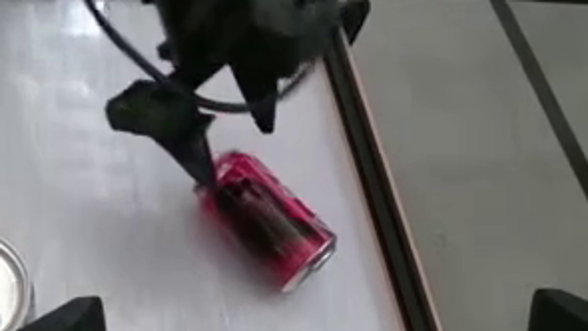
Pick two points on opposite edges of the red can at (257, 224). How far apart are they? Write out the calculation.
Physical span ≈ 5.6 cm
Endpoints: (240, 242), (289, 192)
Span in the image = √((289 − 240)² + (242 − 192)²) = 70 px
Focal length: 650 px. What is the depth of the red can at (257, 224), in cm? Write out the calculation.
Depth = focal length × physical span ÷ span in the image = 650 × 5.6 ÷ 70 = 52.0 cm
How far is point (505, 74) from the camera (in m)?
2.076
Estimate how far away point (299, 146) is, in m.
0.644
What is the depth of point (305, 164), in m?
0.637
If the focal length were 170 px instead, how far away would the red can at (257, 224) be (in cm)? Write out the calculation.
Depth = focal length × physical span ÷ span in the image = 170 × 5.6 ÷ 70 = 13.6 cm
